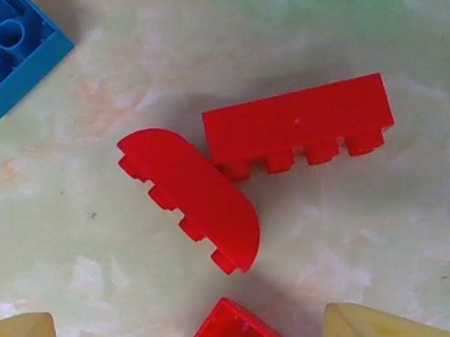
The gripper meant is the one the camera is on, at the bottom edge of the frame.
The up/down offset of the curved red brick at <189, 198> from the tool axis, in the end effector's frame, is 0.02 m down.
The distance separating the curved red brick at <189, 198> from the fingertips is 0.08 m.
